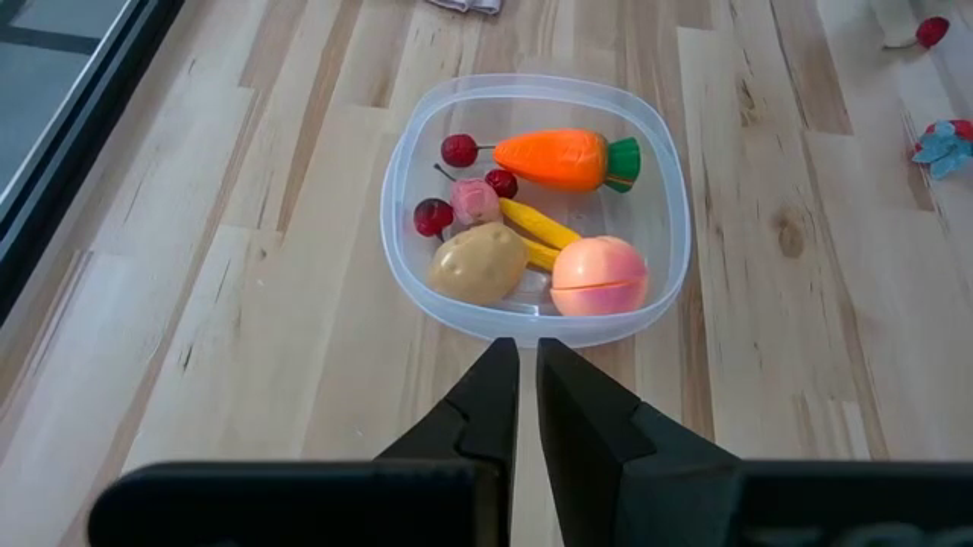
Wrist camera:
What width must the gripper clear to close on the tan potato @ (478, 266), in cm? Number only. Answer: 4.8
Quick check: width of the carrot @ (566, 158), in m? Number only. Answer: 0.037
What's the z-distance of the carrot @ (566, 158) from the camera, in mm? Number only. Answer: 303
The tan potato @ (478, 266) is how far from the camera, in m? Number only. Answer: 0.272
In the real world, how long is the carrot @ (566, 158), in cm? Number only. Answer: 9.0
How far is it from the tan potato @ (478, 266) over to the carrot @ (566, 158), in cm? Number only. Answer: 9.1
